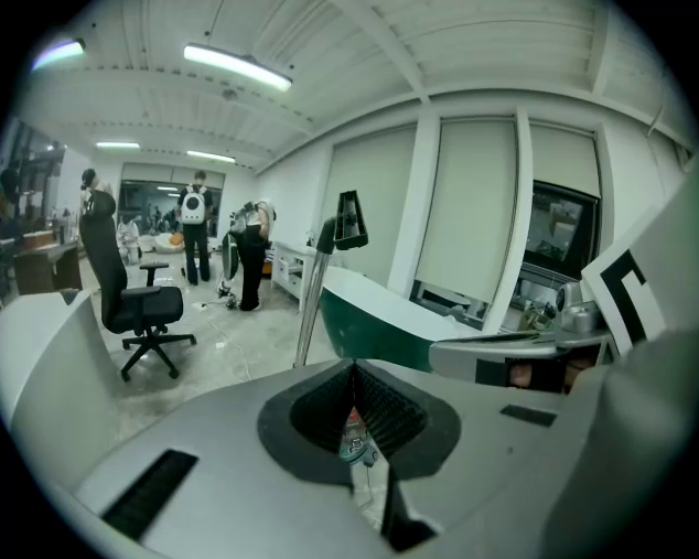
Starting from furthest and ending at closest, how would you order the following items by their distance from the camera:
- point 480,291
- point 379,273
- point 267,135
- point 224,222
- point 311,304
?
point 224,222 > point 267,135 > point 379,273 > point 480,291 > point 311,304

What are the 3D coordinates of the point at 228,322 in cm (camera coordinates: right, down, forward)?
(-122.6, 44.0, 146.2)

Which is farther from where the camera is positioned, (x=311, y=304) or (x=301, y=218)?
(x=301, y=218)

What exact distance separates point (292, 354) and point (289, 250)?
136.5 cm

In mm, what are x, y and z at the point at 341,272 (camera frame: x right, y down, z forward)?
(-88, -71, 1762)

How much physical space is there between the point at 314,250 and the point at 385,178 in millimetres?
1252

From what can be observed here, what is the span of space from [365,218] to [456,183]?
3.724 ft

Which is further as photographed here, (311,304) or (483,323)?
(483,323)

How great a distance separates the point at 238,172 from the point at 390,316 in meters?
5.629

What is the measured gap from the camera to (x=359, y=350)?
1208mm

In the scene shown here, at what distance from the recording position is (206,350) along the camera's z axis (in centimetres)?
103.1

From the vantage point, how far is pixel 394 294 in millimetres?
1617

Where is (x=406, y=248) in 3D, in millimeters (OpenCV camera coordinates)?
(559, -305, 1576)

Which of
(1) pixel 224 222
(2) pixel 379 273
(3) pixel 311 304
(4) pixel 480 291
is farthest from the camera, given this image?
(1) pixel 224 222

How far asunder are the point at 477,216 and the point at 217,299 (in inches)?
118.68

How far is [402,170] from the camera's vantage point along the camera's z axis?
167.2cm

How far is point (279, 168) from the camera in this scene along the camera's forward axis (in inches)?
134.23

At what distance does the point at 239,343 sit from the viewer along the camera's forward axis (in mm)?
1236

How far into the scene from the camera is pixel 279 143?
9.732 ft

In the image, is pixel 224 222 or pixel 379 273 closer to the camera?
pixel 379 273

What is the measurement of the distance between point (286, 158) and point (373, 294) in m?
3.775

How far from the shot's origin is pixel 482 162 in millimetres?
1102

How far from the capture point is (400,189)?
1.718 m
